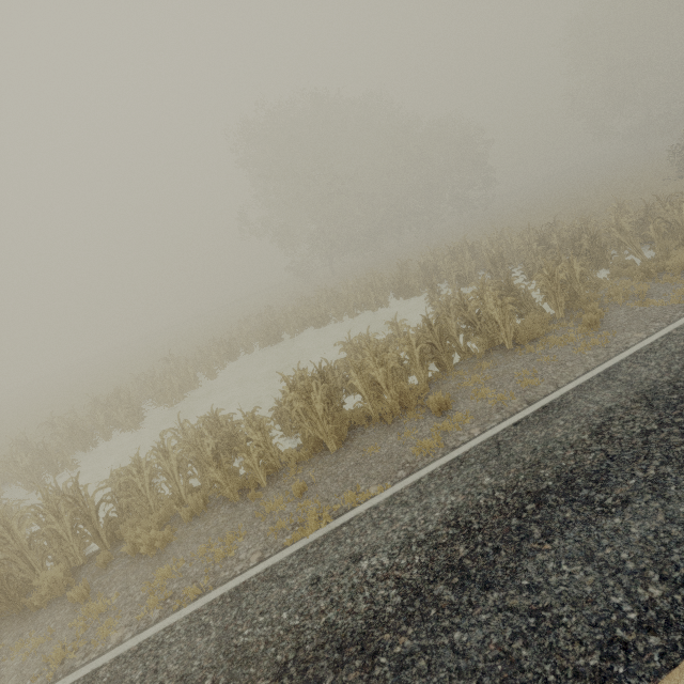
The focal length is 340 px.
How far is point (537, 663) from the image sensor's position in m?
3.20

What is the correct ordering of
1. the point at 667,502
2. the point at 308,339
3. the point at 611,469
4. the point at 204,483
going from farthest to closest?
the point at 308,339, the point at 204,483, the point at 611,469, the point at 667,502

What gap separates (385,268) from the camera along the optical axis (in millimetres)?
29859

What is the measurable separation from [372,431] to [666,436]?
517 cm

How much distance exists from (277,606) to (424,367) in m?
5.97

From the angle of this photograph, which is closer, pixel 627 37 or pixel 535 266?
pixel 535 266

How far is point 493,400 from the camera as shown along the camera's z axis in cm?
739

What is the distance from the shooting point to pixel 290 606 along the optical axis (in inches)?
183

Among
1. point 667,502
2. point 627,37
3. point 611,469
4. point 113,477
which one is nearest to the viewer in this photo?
point 667,502

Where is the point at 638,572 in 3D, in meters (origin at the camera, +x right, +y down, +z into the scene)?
(3.08, 2.40, 3.56)

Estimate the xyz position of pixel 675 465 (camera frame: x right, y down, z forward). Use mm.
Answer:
(4360, 1612, 4465)

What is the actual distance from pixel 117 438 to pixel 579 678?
1823 centimetres

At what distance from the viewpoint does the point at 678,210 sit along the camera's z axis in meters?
11.8

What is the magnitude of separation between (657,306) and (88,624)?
45.7ft

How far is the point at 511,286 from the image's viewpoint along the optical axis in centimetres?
1171

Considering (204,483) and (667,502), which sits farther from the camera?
(204,483)

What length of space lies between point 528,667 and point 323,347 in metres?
16.0

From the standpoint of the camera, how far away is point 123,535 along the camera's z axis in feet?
24.0

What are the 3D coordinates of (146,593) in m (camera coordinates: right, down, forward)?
(-3.46, 4.46, 6.06)

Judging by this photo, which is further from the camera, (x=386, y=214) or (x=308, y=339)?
(x=386, y=214)
